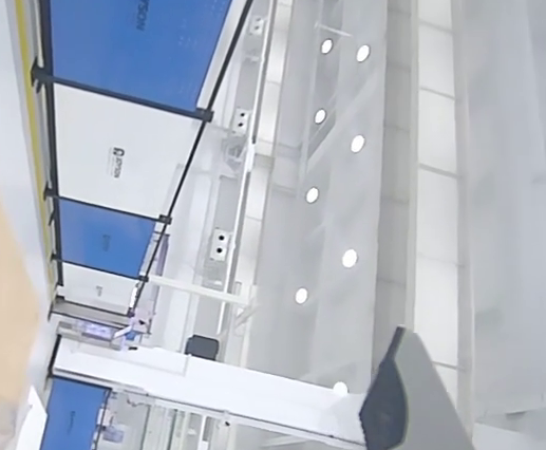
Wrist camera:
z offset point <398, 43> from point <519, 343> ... 5.9 ft
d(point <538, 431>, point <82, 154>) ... 14.4 ft
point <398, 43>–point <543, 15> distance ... 5.3 ft
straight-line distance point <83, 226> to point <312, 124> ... 13.6 ft
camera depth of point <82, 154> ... 11.7 ft
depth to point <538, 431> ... 15.3 ft
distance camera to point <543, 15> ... 18.1 ft
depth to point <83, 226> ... 13.8 ft
